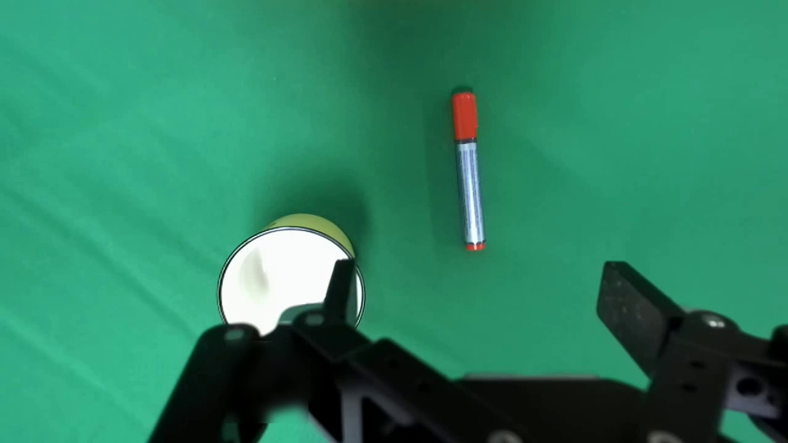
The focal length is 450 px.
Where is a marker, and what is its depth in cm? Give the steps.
Pixel: (463, 99)
Edge pixels: (463, 91), (475, 250)
Size in the image = sqrt((475 - 463)**2 + (250 - 91)**2) = 159 px
Physical size ~ 13.1 cm
Distance = focal length * physical size / size in the image = 450 * 13.1 / 159 = 37.1 cm
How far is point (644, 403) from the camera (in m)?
0.078
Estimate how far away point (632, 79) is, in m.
0.388
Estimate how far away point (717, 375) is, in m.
0.089
